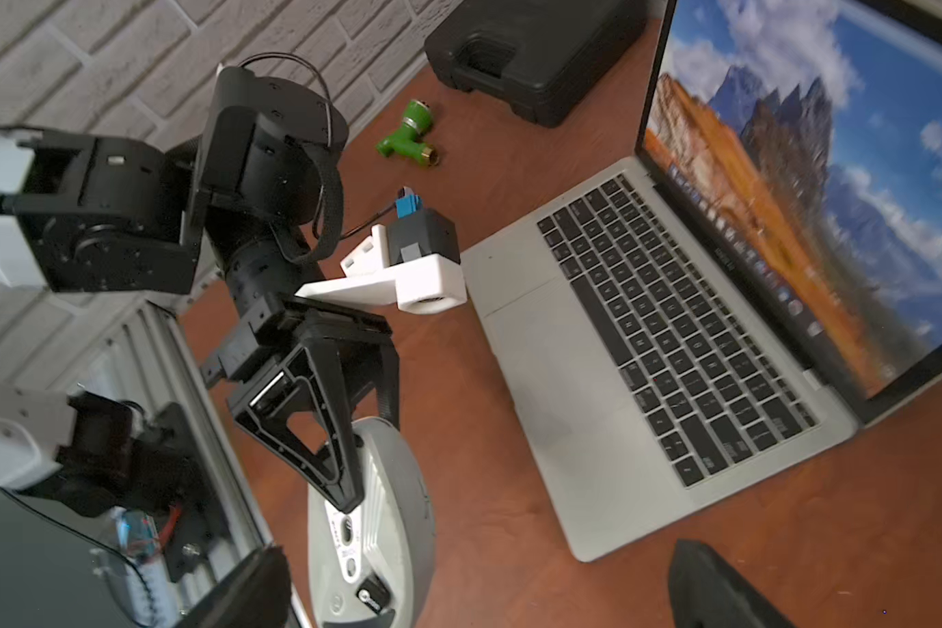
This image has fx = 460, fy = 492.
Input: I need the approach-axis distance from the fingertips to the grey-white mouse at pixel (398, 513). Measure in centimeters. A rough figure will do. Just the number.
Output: 9
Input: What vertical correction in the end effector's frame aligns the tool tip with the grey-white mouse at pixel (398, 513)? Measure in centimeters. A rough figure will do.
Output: 9 down
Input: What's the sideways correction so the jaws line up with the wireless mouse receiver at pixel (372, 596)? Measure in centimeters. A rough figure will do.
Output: 5 left
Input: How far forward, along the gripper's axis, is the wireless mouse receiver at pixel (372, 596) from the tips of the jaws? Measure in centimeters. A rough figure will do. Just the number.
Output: 7
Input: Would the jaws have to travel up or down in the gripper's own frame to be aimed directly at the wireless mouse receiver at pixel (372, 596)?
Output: down
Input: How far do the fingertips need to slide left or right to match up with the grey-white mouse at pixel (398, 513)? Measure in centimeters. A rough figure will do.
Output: 4 left
